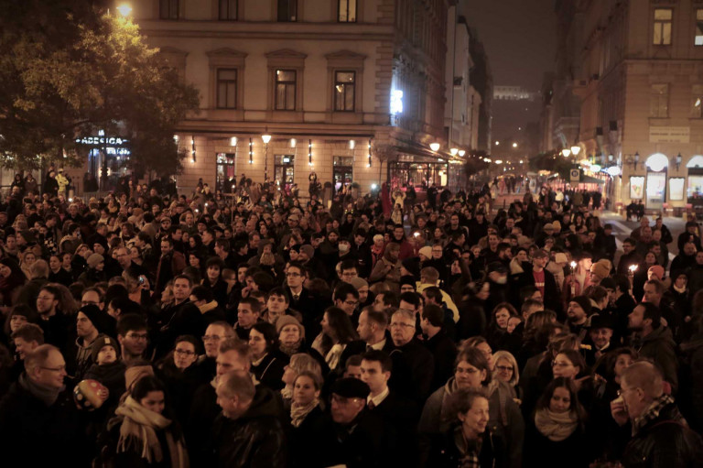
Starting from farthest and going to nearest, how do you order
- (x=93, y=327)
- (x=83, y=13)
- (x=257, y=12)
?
1. (x=257, y=12)
2. (x=83, y=13)
3. (x=93, y=327)

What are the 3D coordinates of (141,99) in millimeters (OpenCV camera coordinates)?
(-8178, -5238, 35031)

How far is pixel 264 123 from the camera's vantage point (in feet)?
158

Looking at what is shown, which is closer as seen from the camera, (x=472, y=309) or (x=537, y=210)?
(x=472, y=309)

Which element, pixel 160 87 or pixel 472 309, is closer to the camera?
pixel 472 309

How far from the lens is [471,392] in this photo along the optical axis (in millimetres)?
5586

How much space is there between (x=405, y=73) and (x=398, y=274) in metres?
41.7

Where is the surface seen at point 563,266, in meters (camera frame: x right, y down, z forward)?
(3.06, 0.46, 13.00)

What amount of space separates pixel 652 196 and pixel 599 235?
35.0 metres

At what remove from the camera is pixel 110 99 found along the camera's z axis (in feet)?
114

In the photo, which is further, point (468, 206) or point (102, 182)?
point (102, 182)

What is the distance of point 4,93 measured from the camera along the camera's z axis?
103ft

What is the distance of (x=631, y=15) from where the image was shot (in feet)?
171

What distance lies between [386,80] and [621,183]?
15.4m

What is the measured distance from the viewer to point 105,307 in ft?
29.1

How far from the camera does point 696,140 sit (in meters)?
51.5

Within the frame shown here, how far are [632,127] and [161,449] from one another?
50545mm

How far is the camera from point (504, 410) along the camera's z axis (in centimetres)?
621

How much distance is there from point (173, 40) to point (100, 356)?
43.9 metres

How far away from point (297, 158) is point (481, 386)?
42.7m

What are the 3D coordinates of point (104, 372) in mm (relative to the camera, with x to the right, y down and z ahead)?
(-1829, 1025, 6672)

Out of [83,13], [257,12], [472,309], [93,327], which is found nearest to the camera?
[93,327]

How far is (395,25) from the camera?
4819 cm
